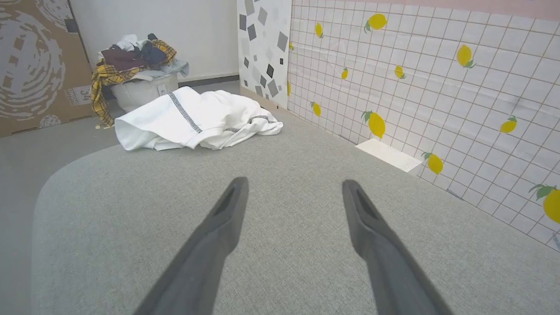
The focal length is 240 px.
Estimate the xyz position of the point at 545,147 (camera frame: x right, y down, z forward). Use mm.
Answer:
(687, -26, 569)

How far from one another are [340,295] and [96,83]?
1.519m

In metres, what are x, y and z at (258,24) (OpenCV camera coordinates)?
(-0.117, -0.750, 1.352)

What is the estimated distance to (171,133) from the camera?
0.416 metres

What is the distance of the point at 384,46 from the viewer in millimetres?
835

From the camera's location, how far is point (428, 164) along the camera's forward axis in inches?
32.79

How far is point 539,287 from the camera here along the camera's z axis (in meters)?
0.223

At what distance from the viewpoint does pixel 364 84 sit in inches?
37.23

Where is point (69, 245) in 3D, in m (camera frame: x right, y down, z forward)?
(-0.245, 0.102, 0.273)

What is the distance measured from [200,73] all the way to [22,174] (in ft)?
4.372

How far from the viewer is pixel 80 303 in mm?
220

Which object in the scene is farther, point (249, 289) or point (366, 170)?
point (366, 170)

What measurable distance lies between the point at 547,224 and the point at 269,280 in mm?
843

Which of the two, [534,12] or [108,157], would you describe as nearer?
[108,157]

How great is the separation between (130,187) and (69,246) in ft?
0.339

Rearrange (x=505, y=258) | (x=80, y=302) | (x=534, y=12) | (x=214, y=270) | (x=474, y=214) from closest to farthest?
(x=214, y=270)
(x=80, y=302)
(x=505, y=258)
(x=474, y=214)
(x=534, y=12)

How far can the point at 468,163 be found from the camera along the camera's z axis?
2.389 feet

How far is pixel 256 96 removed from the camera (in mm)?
1629

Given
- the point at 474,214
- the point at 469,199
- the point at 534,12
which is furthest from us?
the point at 469,199

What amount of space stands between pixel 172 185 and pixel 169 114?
13.9 centimetres

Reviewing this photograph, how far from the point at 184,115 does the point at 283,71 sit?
100.3 centimetres

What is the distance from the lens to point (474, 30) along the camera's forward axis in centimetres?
62.3

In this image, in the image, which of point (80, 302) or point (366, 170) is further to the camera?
point (366, 170)
